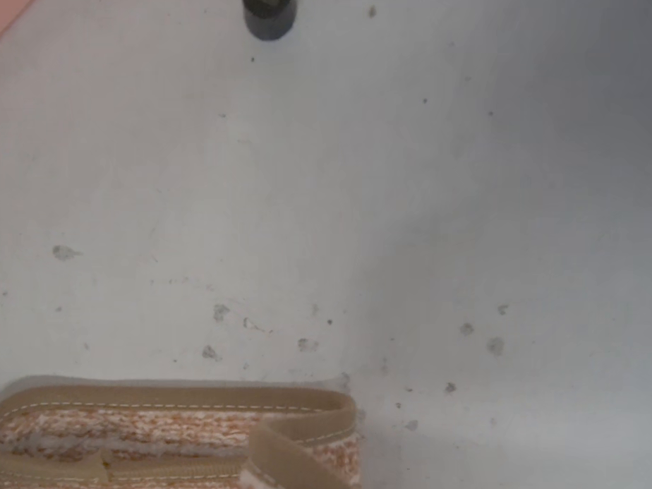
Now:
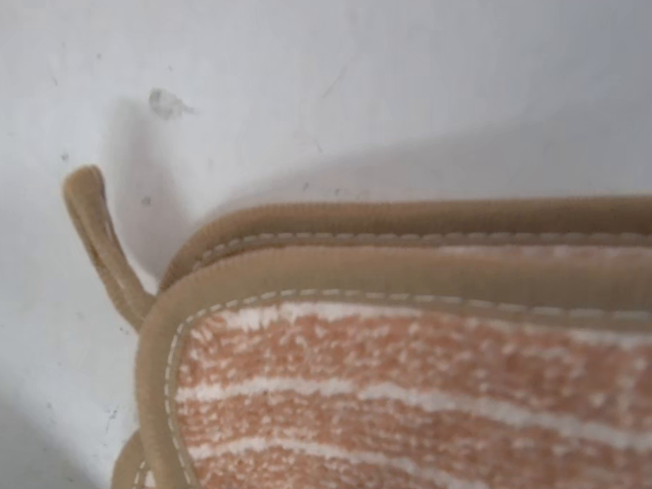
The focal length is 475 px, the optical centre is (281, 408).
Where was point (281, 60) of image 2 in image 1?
[118, 225]
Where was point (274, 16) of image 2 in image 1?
[110, 205]
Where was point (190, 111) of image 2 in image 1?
[71, 260]
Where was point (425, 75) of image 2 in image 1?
[196, 219]
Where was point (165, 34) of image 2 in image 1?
[51, 223]
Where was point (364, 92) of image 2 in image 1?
[166, 233]
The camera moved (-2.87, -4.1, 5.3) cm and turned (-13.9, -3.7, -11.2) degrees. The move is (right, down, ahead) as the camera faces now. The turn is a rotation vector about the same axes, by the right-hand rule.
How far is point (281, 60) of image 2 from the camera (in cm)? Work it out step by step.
In image 1: (118, 225)
Lens distortion: small, but non-square pixels can throw off triangulation
Depth by eye: about 8.8 cm
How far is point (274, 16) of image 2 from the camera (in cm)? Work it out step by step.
In image 1: (110, 205)
Lens distortion: small, but non-square pixels can throw off triangulation
Depth by eye: about 8.6 cm
